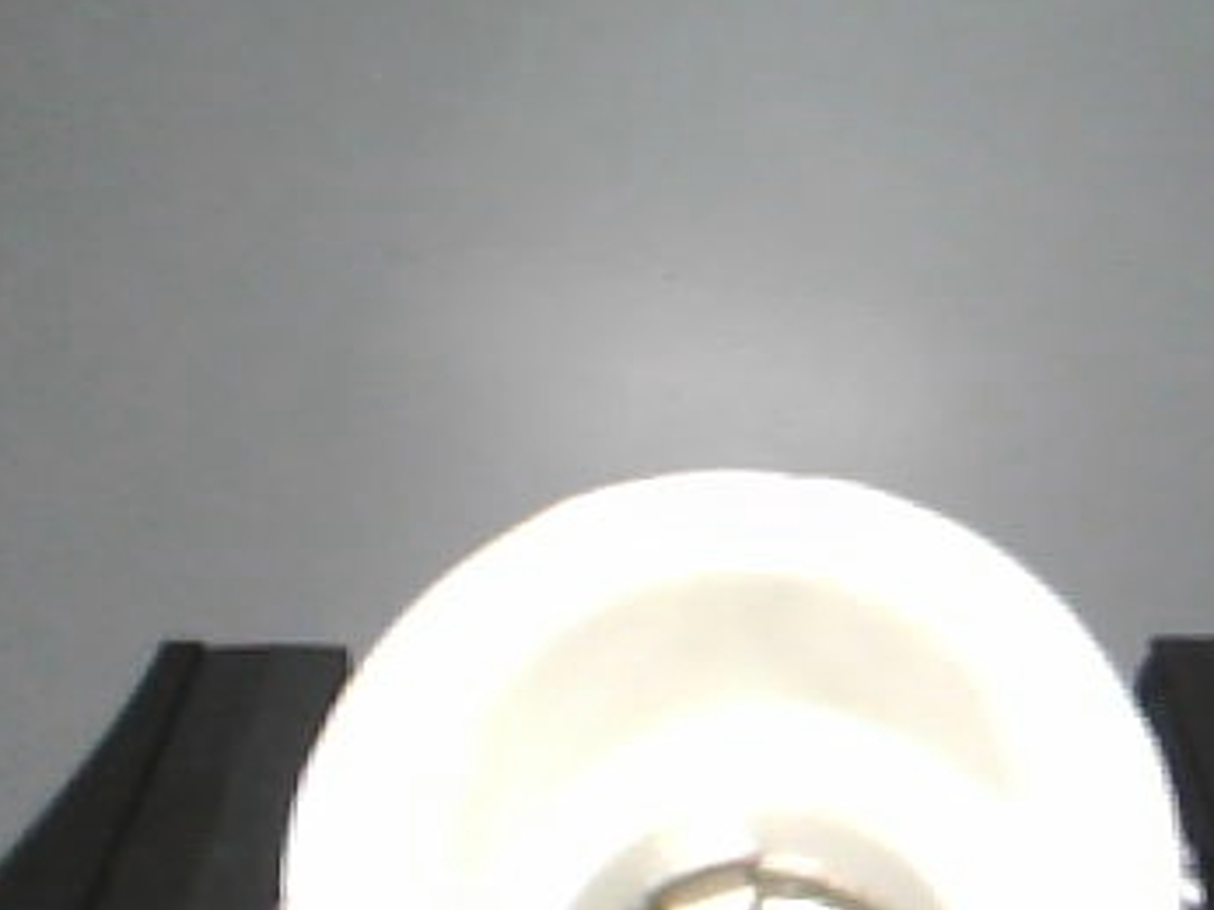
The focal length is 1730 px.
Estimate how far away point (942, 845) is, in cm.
10.3
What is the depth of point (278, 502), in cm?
136.8
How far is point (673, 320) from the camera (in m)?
1.465
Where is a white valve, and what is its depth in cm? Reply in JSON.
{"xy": [732, 841], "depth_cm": 10.8}
